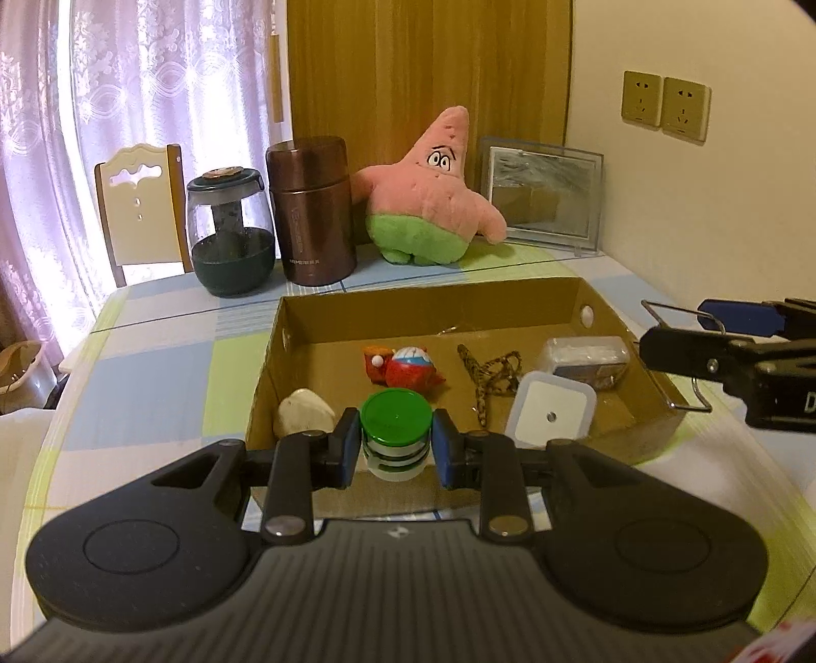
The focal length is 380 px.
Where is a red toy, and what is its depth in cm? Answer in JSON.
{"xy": [409, 366], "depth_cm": 32.1}
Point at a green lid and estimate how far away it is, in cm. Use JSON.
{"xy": [395, 417], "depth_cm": 14.6}
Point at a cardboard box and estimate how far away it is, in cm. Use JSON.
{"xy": [321, 334], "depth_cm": 40.4}
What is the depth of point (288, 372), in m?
0.351
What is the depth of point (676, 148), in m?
0.400
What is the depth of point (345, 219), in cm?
50.3
